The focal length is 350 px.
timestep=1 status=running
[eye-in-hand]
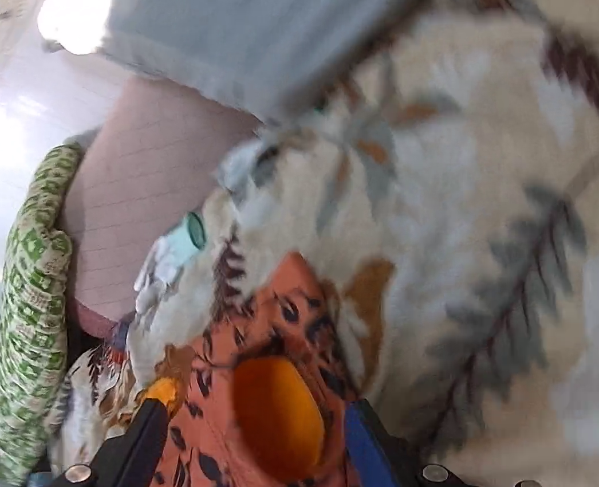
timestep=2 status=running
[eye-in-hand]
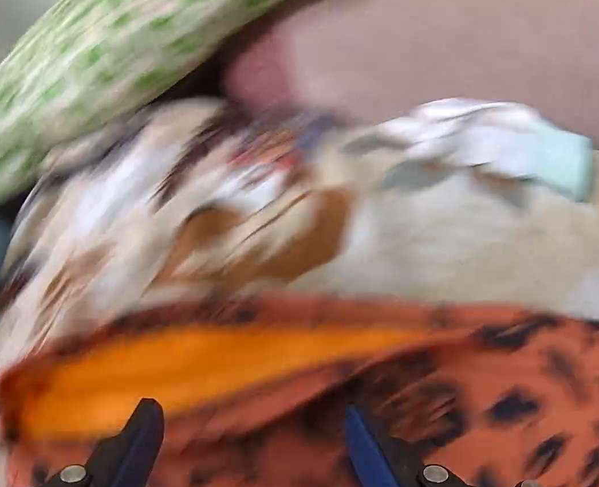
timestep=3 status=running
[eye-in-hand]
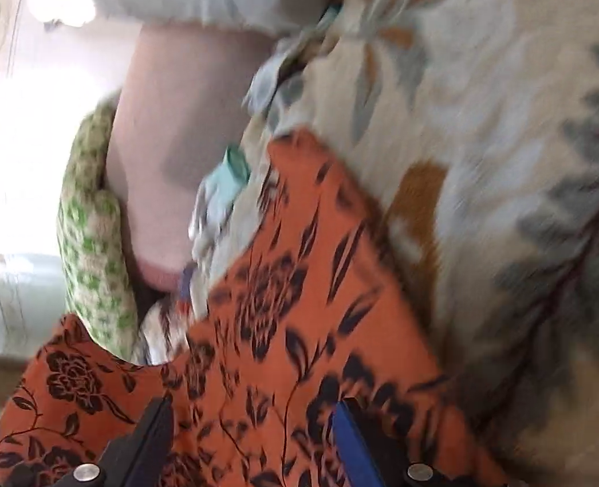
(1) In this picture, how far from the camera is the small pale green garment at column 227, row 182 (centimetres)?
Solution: 42.8 centimetres
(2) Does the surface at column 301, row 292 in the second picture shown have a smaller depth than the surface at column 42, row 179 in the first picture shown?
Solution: yes
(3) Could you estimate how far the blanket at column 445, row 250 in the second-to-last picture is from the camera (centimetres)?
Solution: 20.8 centimetres
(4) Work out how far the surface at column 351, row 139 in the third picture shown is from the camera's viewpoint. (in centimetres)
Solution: 23.0 centimetres
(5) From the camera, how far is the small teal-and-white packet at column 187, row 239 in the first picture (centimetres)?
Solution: 44.7 centimetres
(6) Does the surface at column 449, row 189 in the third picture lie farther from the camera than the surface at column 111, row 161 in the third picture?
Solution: no
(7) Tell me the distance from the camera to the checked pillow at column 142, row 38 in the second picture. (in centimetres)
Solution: 23.2 centimetres
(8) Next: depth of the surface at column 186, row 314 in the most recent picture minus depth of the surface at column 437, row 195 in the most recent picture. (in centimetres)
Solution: 36.7 centimetres
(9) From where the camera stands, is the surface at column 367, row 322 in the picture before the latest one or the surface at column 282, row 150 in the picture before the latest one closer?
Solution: the surface at column 367, row 322 in the picture before the latest one
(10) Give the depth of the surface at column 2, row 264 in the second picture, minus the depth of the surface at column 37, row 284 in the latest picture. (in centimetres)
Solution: -61.7 centimetres
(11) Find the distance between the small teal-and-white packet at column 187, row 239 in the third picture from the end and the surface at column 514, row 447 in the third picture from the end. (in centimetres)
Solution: 42.5 centimetres
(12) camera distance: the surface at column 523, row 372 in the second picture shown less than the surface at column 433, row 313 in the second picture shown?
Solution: yes
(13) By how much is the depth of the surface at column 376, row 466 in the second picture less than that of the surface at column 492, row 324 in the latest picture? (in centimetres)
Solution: 3.6 centimetres
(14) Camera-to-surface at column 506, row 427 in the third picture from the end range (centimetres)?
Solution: 11.8 centimetres
